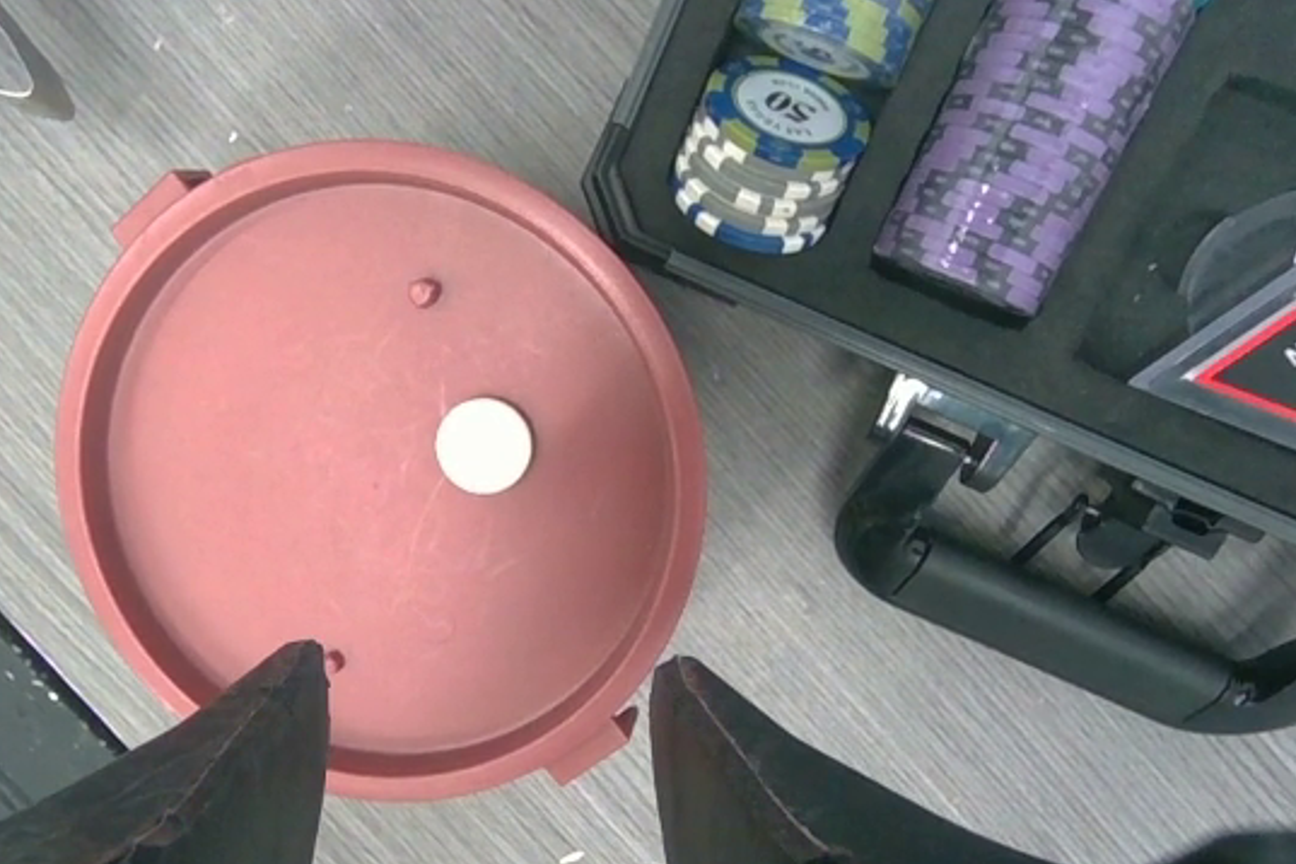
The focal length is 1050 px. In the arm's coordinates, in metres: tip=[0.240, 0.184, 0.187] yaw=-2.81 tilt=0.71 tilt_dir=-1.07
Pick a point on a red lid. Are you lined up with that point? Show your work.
Red lid: pixel (380, 440)
Spot straight below the gripper: (545, 565)
Error right in the image ≈ -0.037 m
Error up in the image ≈ 0.028 m
Image right, in the arm's axes = (cos(yaw), sin(yaw)) = (cos(-2.81), sin(-2.81)) = (-0.946, -0.326)
Image up, in the arm's axes = (-sin(yaw), cos(yaw)) = (0.326, -0.946)
Move = error right × image right + error up × image up = -0.037 × (-0.946, -0.326) + 0.028 × (0.326, -0.946) = (0.044, -0.014) m
Goal = tip + move = (0.240, 0.184) + (0.044, -0.014) = (0.284, 0.170) m
Distance to move = √(0.044² + (-0.014)²) = 0.046 m
Lined up (within 0.02 m)? 0.046 ≥ 0.02, so no
